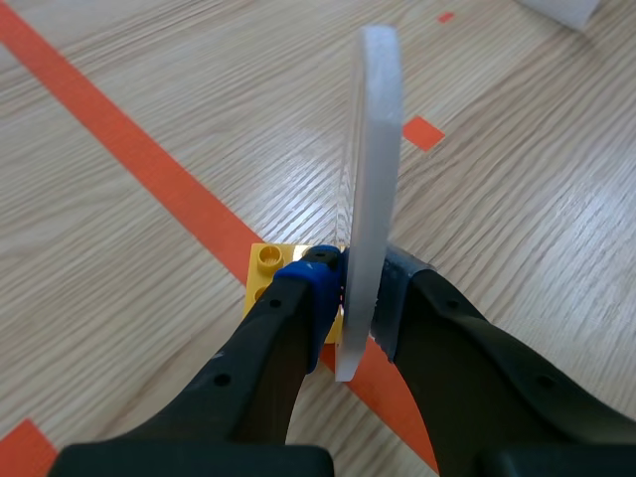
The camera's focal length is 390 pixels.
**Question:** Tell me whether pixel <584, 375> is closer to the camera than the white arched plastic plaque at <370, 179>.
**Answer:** No

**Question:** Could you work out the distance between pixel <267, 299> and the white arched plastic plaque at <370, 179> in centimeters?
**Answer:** The distance from pixel <267, 299> to the white arched plastic plaque at <370, 179> is 4.6 centimeters.

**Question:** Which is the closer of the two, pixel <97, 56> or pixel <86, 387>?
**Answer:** Comparing pixel <97, 56> and pixel <86, 387>, the smaller distance from the camera belongs to pixel <86, 387>.

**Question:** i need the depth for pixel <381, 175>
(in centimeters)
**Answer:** Relative to the camera, pixel <381, 175> sits at a depth of 8.7 centimeters.

